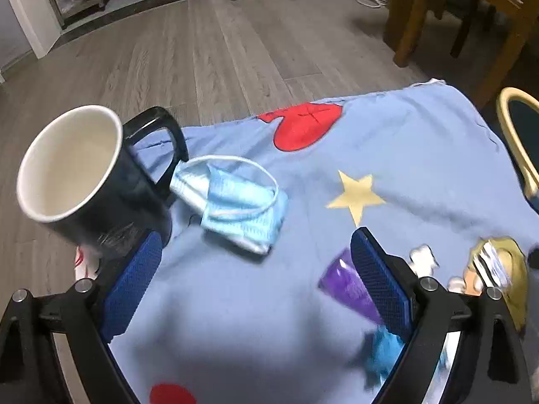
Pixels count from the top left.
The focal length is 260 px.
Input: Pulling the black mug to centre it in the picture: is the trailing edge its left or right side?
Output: Left.
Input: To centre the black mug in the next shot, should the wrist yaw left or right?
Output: Left.
